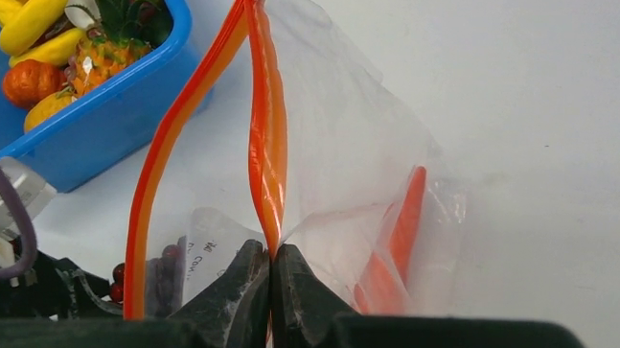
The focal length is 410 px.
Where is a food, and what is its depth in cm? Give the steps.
Pixel: (34, 80)
Edges: (6, 97), (56, 66)
Size in pixels = sqrt((56 - 6)^2 + (97 - 66)^2) = 59 px
Actual size ≈ 7.5 cm
Depth = focal length * actual size / size in pixels = 410 * 7.5 / 59 = 52.1 cm
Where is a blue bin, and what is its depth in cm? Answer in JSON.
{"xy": [103, 127], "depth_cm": 43.6}
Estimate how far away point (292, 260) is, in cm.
11.9
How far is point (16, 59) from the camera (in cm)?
55.3
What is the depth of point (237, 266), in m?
0.11
